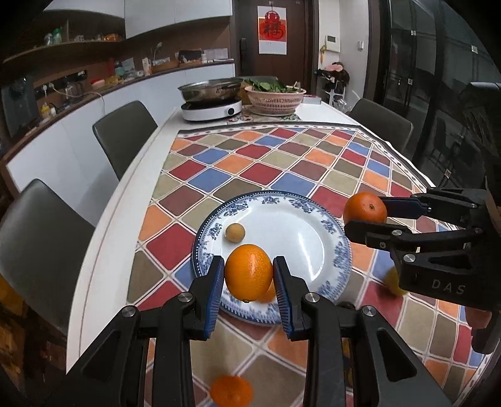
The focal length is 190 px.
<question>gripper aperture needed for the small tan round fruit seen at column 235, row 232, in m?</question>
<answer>Around 0.027 metres, I'd say.</answer>
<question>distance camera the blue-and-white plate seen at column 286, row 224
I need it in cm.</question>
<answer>It's about 29.6 centimetres away.</answer>
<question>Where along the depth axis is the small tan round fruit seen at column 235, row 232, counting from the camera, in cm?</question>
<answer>The small tan round fruit seen at column 235, row 232 sits about 26.5 centimetres away.</answer>
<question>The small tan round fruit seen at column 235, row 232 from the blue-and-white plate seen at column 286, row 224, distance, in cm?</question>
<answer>They're about 8.3 centimetres apart.</answer>
